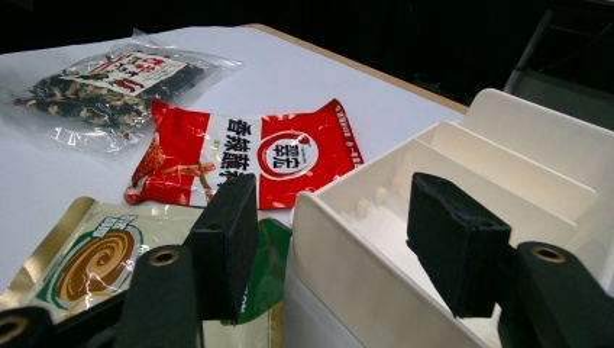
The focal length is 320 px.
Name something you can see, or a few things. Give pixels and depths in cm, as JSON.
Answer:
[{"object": "cream divided box", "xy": [365, 260], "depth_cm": 14.2}]

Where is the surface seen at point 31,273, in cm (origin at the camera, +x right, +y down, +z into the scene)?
(-17.3, 6.2, 19.6)

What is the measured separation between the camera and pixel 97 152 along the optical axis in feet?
1.020

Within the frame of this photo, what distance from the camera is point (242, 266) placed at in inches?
3.10

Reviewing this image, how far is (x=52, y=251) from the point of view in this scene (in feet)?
0.686

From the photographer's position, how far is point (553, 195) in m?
0.240

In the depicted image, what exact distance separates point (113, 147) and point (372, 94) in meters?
0.341

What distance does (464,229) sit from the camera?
0.228 ft

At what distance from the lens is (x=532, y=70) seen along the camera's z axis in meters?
1.437

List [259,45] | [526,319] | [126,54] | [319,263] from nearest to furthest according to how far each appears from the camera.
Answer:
[526,319] < [319,263] < [126,54] < [259,45]

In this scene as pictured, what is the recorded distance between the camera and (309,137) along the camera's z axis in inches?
13.70

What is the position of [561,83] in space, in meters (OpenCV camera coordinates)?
(1.128, -0.402, 1.384)

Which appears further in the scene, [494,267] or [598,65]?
[598,65]

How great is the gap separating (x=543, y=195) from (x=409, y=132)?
174mm

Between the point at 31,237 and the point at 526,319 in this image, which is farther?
the point at 31,237

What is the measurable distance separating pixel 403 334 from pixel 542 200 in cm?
18.2

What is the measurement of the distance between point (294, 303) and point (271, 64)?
0.412m

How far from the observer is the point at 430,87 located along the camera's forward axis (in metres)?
2.132
